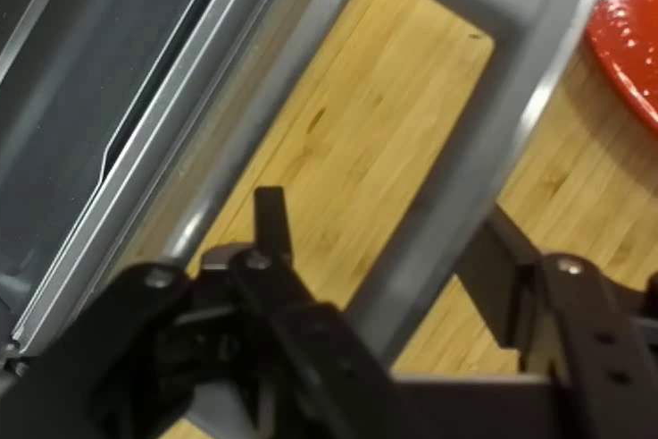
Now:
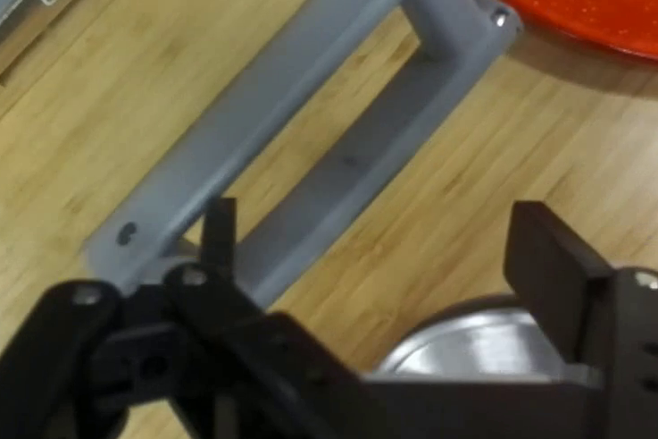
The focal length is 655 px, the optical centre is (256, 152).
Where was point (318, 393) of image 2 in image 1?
on the gripper
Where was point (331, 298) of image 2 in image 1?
out of view
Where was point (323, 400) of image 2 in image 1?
on the gripper
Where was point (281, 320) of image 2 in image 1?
on the gripper
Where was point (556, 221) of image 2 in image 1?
on the gripper
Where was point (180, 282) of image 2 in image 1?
on the gripper
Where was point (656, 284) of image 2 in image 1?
on the gripper
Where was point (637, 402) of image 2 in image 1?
on the gripper
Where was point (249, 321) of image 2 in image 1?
on the gripper
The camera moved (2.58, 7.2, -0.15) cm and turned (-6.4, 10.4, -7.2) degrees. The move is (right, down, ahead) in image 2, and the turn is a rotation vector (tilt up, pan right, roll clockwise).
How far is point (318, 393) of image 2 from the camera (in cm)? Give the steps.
Match in image 1: it moves with the camera, so can't triangulate
Depth ≈ 8.4 cm
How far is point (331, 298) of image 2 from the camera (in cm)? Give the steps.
Match in image 1: out of view, so can't triangulate
Depth ≈ 29.3 cm
